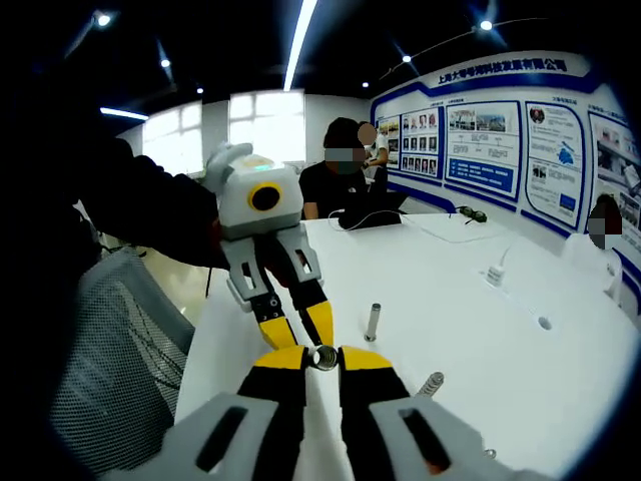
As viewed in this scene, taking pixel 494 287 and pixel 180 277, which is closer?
pixel 494 287

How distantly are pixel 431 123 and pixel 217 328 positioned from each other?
3346 mm

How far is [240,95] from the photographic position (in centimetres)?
340.0

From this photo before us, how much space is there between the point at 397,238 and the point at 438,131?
2.733 metres

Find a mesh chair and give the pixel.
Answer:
(110, 370)

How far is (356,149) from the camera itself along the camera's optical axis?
860 millimetres

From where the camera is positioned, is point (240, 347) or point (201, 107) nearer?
point (240, 347)

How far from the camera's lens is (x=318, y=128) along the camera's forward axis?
13.295 ft

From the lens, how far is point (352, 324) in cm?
28.9

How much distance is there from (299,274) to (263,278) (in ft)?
0.100

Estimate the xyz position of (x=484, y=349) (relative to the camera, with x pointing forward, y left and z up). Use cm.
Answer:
(21.1, -23.0, -14.5)

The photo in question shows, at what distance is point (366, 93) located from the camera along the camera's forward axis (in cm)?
384.3

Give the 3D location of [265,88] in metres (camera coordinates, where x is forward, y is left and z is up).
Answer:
(3.457, 1.242, 3.416)

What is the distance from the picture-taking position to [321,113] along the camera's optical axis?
393.3cm

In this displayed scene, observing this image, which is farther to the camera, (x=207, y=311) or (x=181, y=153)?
(x=181, y=153)

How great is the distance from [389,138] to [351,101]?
55.26 inches

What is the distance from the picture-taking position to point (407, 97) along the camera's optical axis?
2.735 meters

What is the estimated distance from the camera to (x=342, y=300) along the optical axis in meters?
0.342
